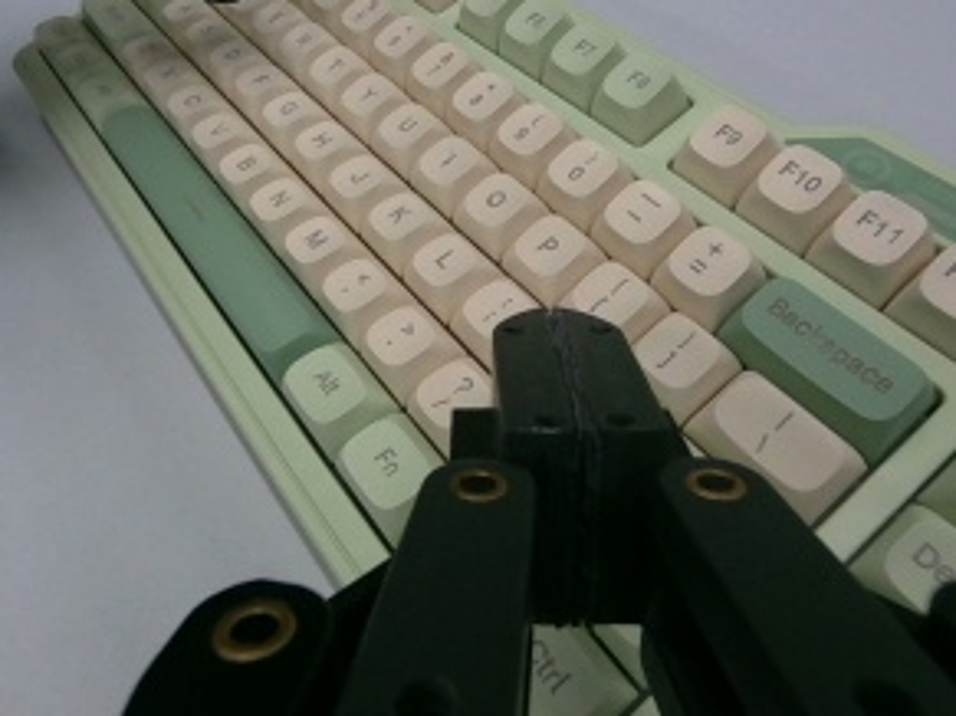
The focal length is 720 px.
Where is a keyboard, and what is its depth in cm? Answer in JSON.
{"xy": [395, 159], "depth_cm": 18.6}
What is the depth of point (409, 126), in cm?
18.7
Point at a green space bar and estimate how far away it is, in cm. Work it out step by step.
Position in the image: (271, 310)
Edge pixels: (186, 255), (238, 216)
Size in the image = sqrt((238 - 186)^2 + (255 - 216)^2) = 65 px
Actual size ≈ 1.6 cm
Distance = focal length * actual size / size in the image = 720 * 1.6 / 65 = 17.7 cm
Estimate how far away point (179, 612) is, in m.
0.16
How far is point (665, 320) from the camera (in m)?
0.14
